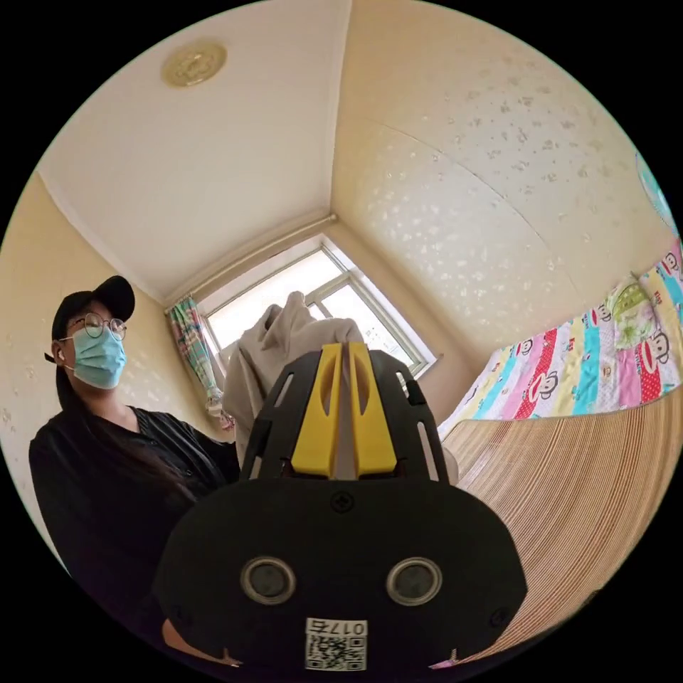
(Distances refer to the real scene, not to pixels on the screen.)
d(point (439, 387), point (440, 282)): 1.07m.
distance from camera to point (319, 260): 2.70m.
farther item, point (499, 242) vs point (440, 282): Point (440, 282).
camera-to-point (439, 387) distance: 1.92m.
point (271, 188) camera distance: 1.68m.
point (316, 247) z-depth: 2.70m.
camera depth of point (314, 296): 2.51m.
